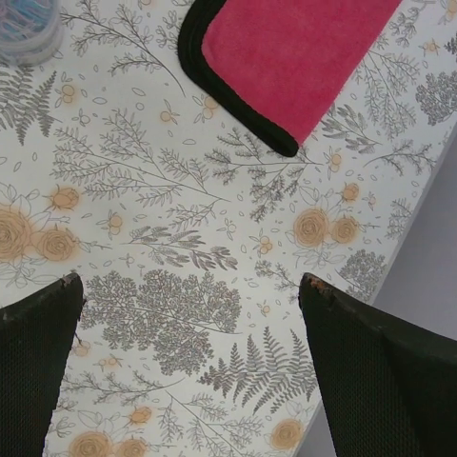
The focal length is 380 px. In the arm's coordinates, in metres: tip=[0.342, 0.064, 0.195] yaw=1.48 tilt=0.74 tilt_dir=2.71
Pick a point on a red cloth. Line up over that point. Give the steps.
Red cloth: at (288, 52)
Going straight down, the gripper lands at: (131, 218)
Gap right in the image ~ 0.141 m
Gap up in the image ~ 0.141 m
Image right, in the arm's axes = (cos(yaw), sin(yaw)) = (cos(1.48), sin(1.48)) = (0.091, 0.996)
Image up, in the arm's axes = (-sin(yaw), cos(yaw)) = (-0.996, 0.091)
Move = gap right * image right + gap up * image up = 0.141 * (0.091, 0.996) + 0.141 * (-0.996, 0.091) = (-0.128, 0.153) m
Target = tip + move = (0.342, 0.064) + (-0.128, 0.153) = (0.214, 0.217) m
Length of the move = sqrt((-0.128)**2 + 0.153**2) = 0.199 m
Already lined up (within 0.02 m)? 0.199 >= 0.02, so no
